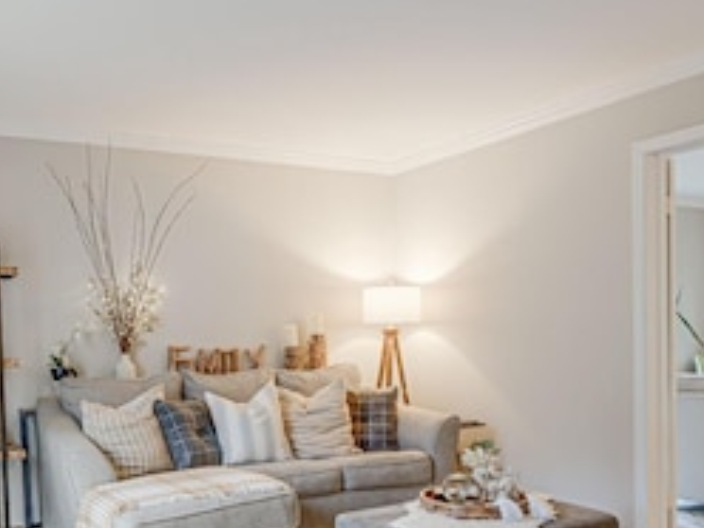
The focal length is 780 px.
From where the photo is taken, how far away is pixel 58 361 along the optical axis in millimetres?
4412

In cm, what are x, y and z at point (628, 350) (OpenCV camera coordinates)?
(142, 47, 419)

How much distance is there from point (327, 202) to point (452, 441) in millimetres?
1976

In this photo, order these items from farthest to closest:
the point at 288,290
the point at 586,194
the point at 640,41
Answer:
the point at 288,290 > the point at 586,194 > the point at 640,41

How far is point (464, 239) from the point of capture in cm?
529

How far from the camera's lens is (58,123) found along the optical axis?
456 centimetres

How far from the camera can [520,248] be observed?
16.0 feet

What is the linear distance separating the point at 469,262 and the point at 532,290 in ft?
1.89

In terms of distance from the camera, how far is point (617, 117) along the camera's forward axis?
14.3 ft

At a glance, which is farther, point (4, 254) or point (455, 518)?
point (4, 254)

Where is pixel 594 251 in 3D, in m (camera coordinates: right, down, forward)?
(1.29, -0.04, 4.41)

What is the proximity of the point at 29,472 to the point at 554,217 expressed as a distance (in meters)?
3.33

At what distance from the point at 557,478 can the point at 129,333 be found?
2669mm

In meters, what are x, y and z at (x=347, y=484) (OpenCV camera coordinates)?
(-0.03, 1.20, 4.12)

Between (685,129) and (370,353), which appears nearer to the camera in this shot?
(685,129)

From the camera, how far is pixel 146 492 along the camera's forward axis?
3010 mm

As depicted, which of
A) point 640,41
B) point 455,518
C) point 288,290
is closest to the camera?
point 455,518

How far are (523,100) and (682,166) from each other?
2803 millimetres

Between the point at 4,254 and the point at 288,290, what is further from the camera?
the point at 288,290

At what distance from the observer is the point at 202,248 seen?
5051 mm

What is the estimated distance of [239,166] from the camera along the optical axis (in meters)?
5.27

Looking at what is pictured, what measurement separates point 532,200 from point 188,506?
2.84 m

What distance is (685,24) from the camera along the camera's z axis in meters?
3.59
